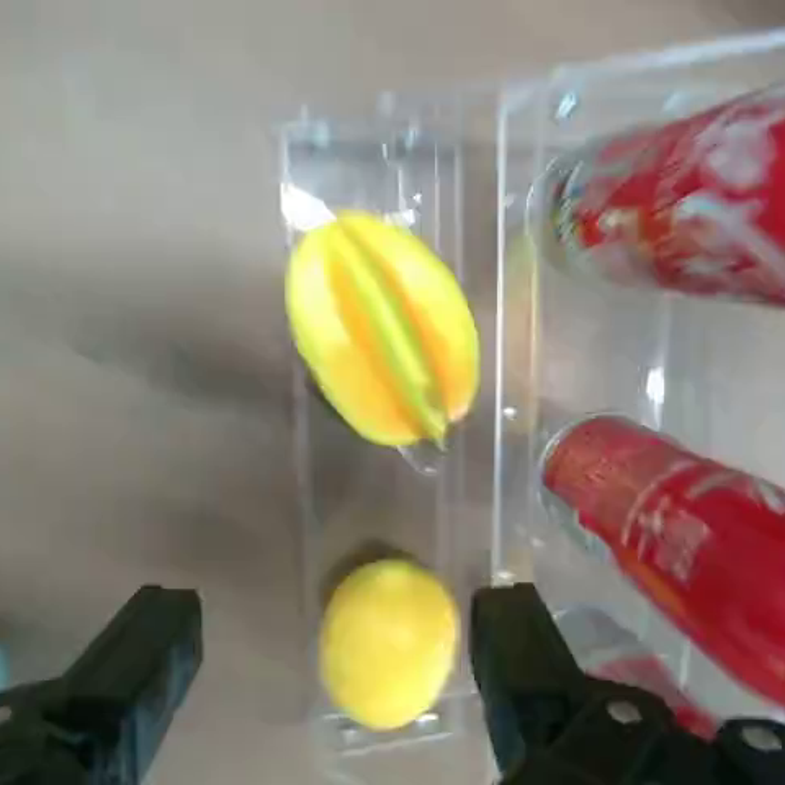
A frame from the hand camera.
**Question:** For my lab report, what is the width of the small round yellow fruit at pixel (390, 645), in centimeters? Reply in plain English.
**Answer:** The real width of the small round yellow fruit at pixel (390, 645) is roughly 6.8 cm.

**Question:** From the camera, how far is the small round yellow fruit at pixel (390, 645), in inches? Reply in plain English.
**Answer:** Measured from the camera, the small round yellow fruit at pixel (390, 645) is 11.3 in away.

